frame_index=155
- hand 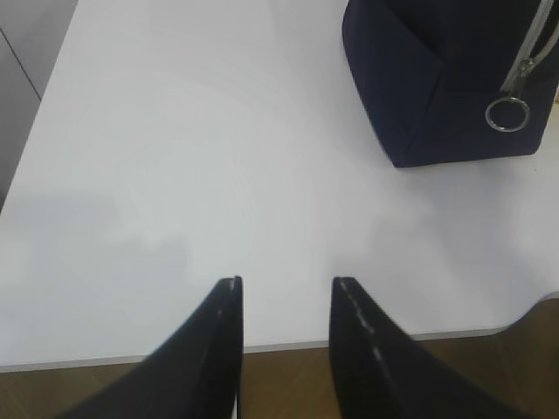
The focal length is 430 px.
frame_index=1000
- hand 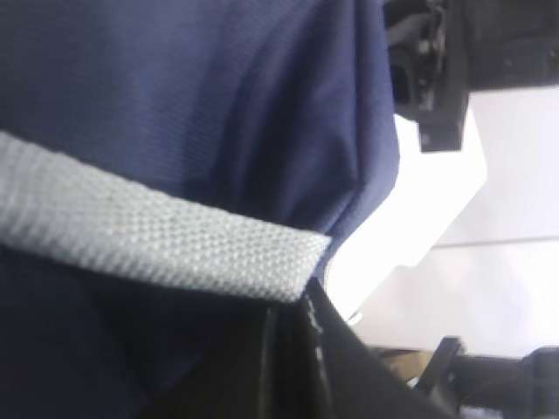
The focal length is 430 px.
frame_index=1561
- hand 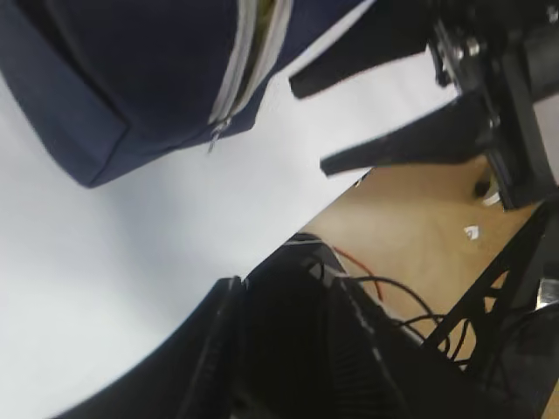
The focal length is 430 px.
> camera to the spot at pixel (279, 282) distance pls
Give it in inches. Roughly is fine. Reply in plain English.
About 35 in.
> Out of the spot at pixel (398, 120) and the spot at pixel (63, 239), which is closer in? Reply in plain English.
The spot at pixel (63, 239) is nearer.
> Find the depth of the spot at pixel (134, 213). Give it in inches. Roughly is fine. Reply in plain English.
The spot at pixel (134, 213) sits about 12 in away.
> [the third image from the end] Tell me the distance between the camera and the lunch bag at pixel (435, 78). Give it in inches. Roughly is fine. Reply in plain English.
Roughly 13 in from the viewpoint.
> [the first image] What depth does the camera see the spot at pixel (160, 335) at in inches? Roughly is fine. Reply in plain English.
That's 12 in.
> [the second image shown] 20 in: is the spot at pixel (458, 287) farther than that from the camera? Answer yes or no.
yes
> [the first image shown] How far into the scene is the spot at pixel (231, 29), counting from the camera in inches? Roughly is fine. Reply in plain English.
About 21 in from the camera.
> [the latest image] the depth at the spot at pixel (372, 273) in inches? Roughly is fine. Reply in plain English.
52 in or so.
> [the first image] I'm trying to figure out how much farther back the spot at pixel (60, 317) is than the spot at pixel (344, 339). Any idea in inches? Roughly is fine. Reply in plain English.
9 in more distance.
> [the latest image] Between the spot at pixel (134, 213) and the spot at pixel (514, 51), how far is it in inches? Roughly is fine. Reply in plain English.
Approximately 10 in.
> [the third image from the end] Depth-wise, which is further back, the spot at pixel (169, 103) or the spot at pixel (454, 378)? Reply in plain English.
Farther: the spot at pixel (169, 103)
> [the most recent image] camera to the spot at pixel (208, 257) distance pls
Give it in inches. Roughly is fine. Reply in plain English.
13 in, roughly.
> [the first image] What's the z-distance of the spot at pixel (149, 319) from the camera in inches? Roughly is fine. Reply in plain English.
Depth: 13 in.
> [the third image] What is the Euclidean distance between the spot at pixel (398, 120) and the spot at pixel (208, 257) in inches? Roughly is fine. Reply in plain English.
Roughly 8 in.
